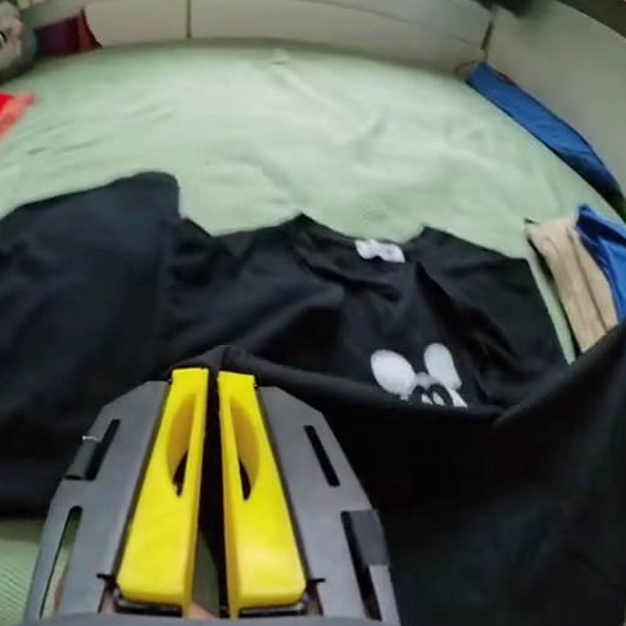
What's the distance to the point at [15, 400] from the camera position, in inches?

Depth: 9.5 inches.

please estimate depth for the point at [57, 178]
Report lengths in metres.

The depth is 0.520 metres.

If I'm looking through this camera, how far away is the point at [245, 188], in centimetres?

Somewhere near 55.1 centimetres.

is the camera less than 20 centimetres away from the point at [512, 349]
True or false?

False.

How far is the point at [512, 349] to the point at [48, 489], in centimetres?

Close to 59.5 centimetres.

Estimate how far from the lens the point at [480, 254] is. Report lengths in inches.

Looks like 23.1 inches.

